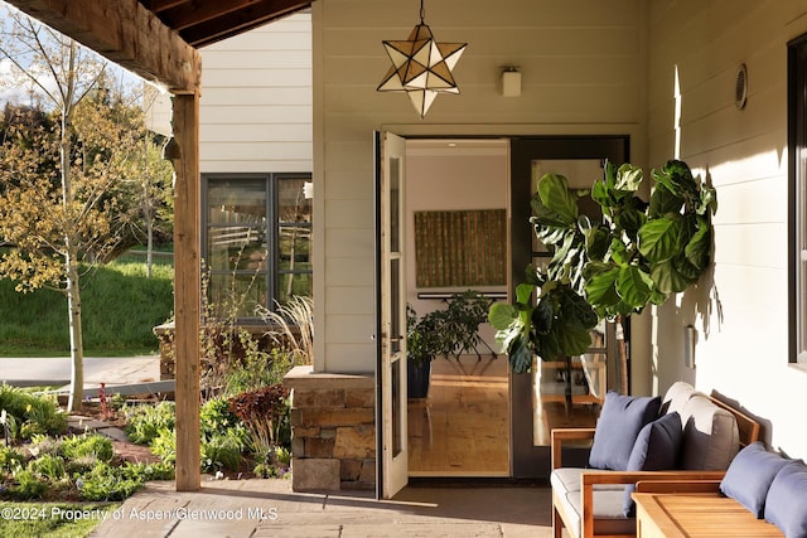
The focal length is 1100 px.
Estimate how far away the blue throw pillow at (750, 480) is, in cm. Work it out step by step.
Edges: (773, 451), (744, 507)
True span ≈ 23.1 cm
Apparent span = sqrt((773 - 744)^2 + (507 - 451)^2) = 63 px
Depth = focal length * true span / apparent span = 1100 * 23.1 / 63 = 403.3 cm
